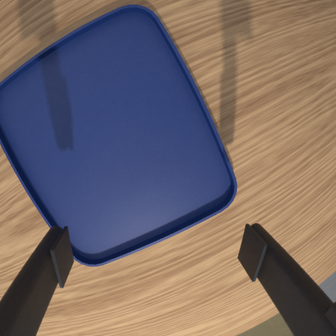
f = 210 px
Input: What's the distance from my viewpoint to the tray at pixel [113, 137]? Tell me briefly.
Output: From the lens, the tray at pixel [113, 137] is about 14.2 cm away.
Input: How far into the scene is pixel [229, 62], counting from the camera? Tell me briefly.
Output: Seen from the camera, pixel [229, 62] lies at a depth of 14.2 cm.
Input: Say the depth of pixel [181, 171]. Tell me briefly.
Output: Pixel [181, 171] appears at a camera distance of 15.4 cm.
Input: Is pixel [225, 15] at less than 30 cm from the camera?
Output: yes
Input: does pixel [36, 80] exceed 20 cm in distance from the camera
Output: no
